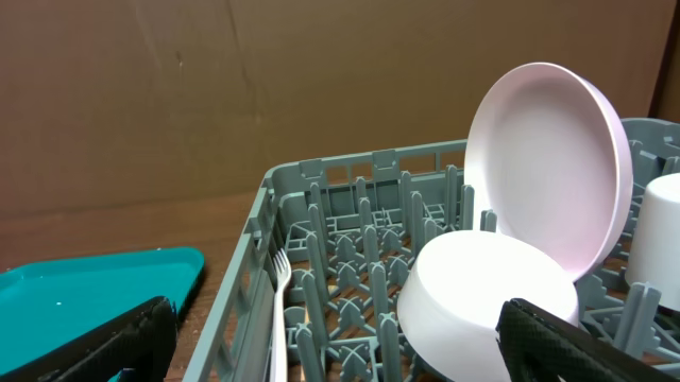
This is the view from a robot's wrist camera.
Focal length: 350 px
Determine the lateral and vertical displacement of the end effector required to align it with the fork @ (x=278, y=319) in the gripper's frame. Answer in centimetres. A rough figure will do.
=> 5cm to the left, 16cm down
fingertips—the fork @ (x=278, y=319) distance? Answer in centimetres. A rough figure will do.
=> Approx. 22cm
